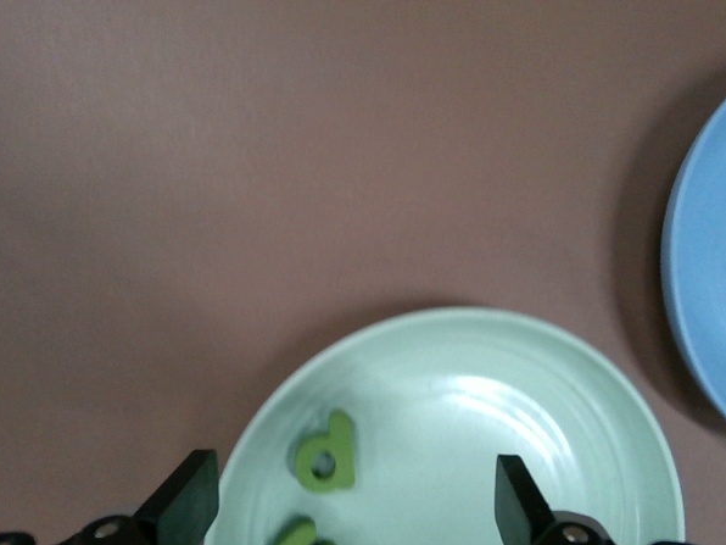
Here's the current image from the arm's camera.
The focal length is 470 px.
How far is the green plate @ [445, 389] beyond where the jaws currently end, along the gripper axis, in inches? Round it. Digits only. 2
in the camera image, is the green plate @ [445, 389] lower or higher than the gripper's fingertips higher
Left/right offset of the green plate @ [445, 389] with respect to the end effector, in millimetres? right by 36
